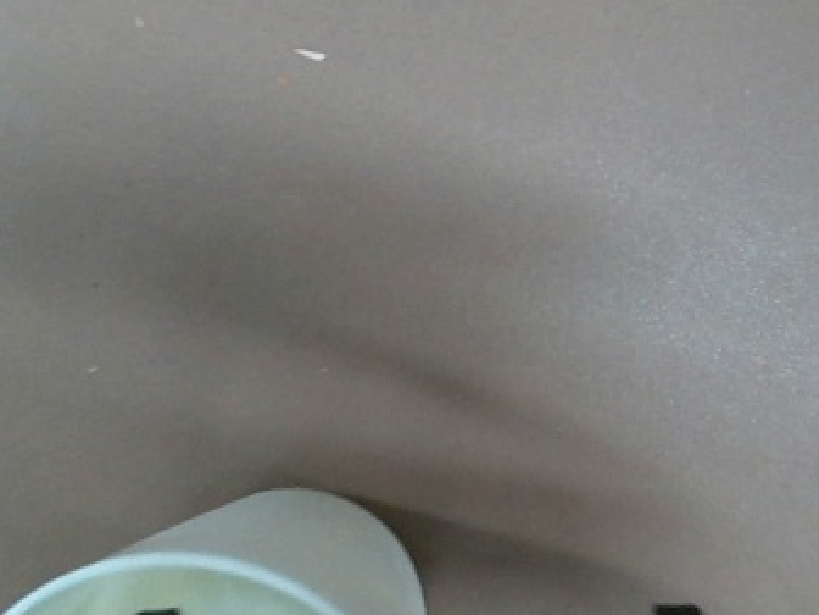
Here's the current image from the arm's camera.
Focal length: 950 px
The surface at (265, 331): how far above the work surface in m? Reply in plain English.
Measured up from the work surface, the surface at (265, 331) is at 0.000 m.

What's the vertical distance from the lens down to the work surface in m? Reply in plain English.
The lens's height over the work surface is 0.209 m.

